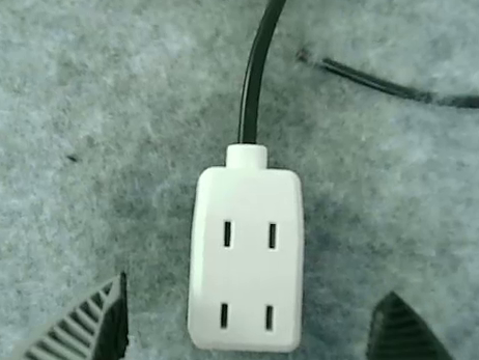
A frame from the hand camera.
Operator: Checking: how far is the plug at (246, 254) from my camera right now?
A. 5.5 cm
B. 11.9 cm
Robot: B.
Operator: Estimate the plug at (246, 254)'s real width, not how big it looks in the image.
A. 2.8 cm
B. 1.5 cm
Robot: A.
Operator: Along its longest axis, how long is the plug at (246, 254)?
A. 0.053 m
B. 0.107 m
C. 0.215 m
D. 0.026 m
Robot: A.
